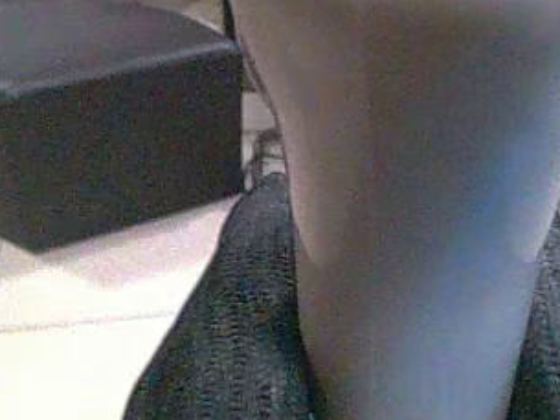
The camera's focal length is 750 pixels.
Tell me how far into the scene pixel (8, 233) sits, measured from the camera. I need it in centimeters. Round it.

About 112cm.

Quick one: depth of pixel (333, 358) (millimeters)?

Roughly 61mm from the viewpoint.

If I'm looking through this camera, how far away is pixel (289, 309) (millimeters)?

That's 65mm.

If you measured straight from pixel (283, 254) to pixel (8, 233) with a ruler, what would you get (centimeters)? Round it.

~112cm

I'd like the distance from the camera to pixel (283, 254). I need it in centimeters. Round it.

Roughly 7cm.

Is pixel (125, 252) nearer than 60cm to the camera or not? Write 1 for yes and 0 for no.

0

